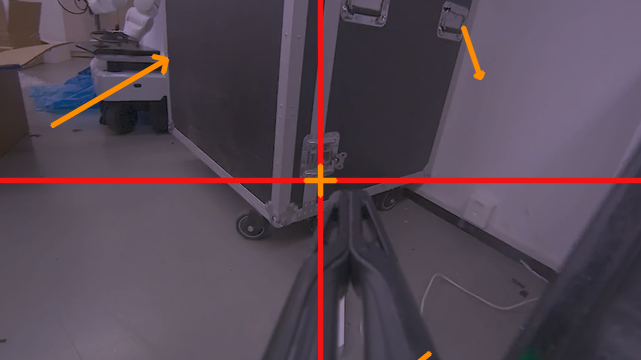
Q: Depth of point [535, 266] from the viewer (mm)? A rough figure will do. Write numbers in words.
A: One thousand forty-five millimetres.
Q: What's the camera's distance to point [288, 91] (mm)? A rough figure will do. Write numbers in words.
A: Seven hundred thirty-six millimetres.
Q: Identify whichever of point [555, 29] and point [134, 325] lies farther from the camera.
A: Point [555, 29].
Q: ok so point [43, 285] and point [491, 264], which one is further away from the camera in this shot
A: Point [491, 264].
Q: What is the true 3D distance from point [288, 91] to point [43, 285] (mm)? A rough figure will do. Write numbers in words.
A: Seven hundred fifty-six millimetres.
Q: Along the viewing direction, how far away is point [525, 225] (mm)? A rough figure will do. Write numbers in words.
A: One thousand forty-five millimetres.
